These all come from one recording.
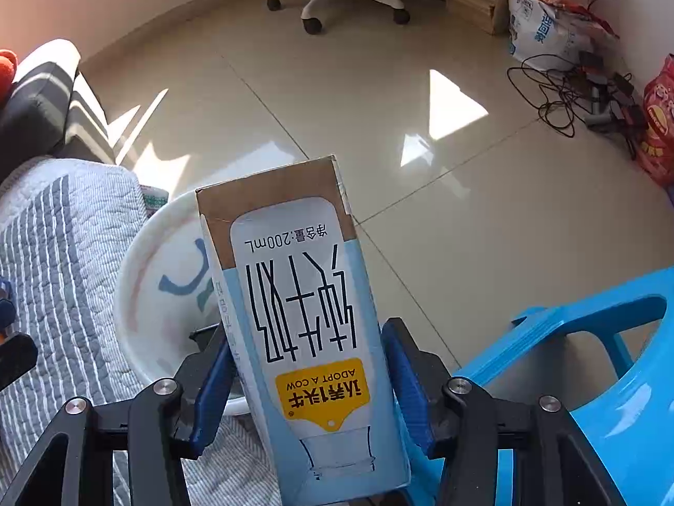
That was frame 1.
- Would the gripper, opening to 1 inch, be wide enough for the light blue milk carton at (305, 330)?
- no
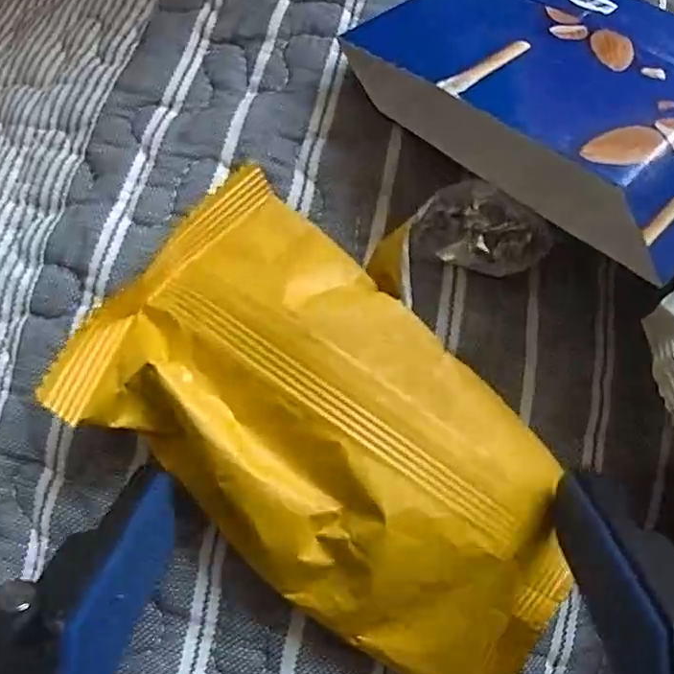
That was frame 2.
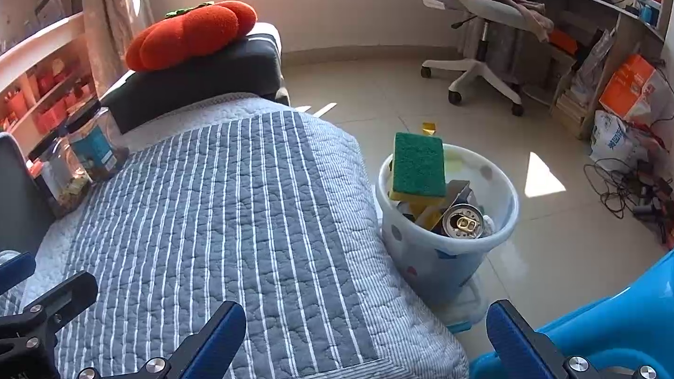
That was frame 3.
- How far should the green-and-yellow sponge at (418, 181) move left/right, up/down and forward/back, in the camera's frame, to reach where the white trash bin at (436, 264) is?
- right 1.1 inches, down 3.8 inches and forward 1.1 inches
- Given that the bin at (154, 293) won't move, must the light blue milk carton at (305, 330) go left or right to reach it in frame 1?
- left
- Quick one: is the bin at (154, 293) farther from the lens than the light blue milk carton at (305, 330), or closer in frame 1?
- farther
